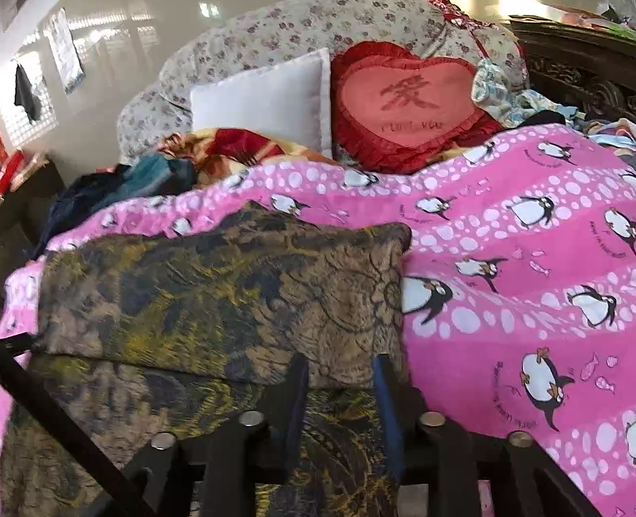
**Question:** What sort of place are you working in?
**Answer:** Inside a home, over a bed-like surface

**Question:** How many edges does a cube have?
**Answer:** Twelve edges

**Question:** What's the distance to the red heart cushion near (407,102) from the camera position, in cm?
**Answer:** 54.5

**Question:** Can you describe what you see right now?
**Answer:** I see a dark patterned cloth folded on bright pink bedding, with a white pillow, a red heart-shaped cushion and some rumpled fabrics behind it, and my gripper in the foreground.

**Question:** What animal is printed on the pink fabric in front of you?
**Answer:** The pink fabric is printed with black and white penguins.

